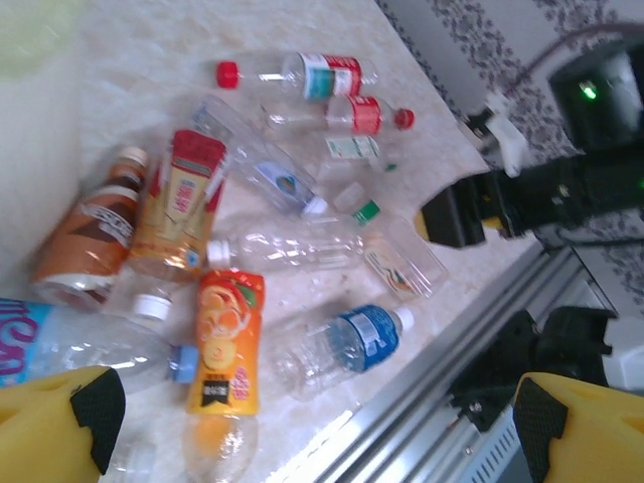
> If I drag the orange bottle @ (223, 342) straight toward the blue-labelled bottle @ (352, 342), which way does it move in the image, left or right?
right
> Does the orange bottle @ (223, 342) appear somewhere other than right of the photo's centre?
yes
